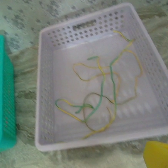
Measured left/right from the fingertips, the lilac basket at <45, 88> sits 5.5cm left.
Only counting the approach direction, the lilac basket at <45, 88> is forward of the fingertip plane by 26.4cm.
